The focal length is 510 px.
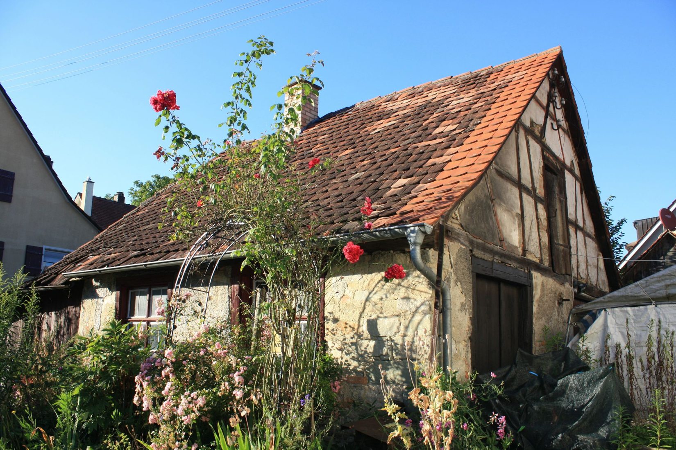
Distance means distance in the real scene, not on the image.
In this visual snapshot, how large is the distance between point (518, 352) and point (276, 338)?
8.04 feet

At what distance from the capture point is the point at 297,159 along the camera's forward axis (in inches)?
339

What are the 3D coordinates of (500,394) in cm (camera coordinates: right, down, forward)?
(131, 136, 412)

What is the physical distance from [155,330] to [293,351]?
7.04 ft

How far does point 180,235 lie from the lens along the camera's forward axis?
205 inches

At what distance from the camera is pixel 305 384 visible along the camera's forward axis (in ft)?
13.4

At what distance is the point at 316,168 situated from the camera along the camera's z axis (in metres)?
4.93

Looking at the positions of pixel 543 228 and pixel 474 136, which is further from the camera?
pixel 543 228

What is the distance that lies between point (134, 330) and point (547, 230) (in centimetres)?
592

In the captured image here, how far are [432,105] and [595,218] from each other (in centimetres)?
409

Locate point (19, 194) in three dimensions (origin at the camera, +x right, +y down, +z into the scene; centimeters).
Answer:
(-841, -81, 1351)

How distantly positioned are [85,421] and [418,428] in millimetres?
2867

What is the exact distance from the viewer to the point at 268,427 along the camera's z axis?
3.68 m

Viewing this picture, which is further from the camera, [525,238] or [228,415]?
[525,238]

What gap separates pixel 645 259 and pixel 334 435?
9609mm

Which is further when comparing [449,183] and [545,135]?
[545,135]

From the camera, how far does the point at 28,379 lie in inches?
201

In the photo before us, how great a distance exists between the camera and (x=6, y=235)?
13102 mm

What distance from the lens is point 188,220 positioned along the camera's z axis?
5.08m

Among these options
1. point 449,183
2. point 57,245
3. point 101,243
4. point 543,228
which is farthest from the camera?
point 57,245

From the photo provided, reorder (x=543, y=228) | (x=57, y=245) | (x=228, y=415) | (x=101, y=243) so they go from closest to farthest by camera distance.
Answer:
(x=228, y=415), (x=543, y=228), (x=101, y=243), (x=57, y=245)

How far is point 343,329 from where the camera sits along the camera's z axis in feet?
17.4

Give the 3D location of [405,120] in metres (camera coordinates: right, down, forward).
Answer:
(1.07, -1.66, 8.10)
